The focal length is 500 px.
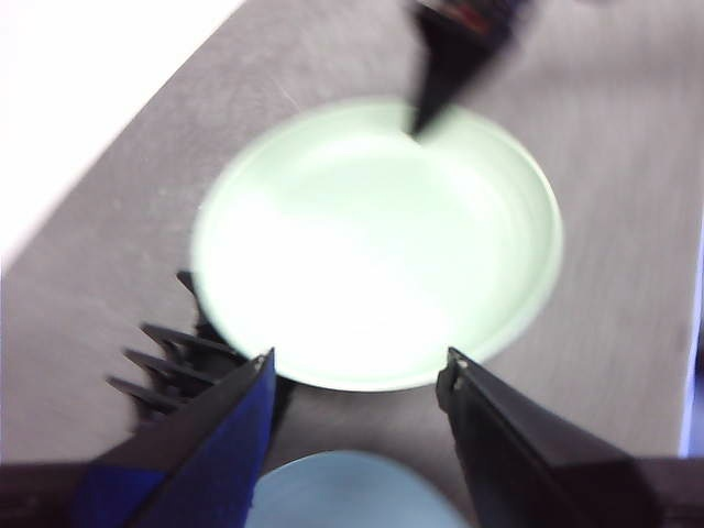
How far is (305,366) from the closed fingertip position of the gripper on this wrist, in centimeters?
15.0

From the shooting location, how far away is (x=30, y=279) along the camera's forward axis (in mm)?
665

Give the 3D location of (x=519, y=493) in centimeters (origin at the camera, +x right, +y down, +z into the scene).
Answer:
(2.8, 4.0, 8.7)

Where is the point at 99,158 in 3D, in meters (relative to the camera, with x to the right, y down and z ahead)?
(-0.400, -0.162, 0.770)

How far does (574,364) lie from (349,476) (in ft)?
0.561

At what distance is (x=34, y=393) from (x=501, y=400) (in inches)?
23.42

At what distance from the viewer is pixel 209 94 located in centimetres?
75.6

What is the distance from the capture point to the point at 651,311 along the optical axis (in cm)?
33.8

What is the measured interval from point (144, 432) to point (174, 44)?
90.9 centimetres

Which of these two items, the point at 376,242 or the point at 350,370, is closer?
the point at 350,370

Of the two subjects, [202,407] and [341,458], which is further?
[341,458]

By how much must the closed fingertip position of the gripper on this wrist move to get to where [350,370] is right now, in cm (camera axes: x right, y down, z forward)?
(-0.6, 3.2, 14.7)

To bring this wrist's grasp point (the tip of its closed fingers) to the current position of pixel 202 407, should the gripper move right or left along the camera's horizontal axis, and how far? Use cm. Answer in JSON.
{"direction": "left", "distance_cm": 3.0}

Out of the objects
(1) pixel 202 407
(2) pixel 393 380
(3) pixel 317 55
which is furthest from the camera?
(3) pixel 317 55

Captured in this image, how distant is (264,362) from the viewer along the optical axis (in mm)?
119

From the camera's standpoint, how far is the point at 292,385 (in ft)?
1.330

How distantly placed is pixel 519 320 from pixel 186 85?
0.714m

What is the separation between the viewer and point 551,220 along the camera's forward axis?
11.36 inches

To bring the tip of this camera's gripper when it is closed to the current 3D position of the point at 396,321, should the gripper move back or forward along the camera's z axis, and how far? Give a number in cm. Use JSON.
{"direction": "forward", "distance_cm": 16.9}

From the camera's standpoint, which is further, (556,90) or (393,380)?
(556,90)

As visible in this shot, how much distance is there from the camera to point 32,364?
572 millimetres

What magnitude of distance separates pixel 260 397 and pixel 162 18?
89.4cm

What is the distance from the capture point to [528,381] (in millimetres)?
339

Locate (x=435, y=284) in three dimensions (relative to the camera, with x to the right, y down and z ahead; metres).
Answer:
(0.046, 0.012, 0.306)

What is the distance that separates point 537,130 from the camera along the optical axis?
47.5 cm

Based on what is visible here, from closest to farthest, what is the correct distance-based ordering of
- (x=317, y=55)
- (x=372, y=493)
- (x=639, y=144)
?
(x=372, y=493) → (x=639, y=144) → (x=317, y=55)

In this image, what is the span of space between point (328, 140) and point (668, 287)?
0.254 metres
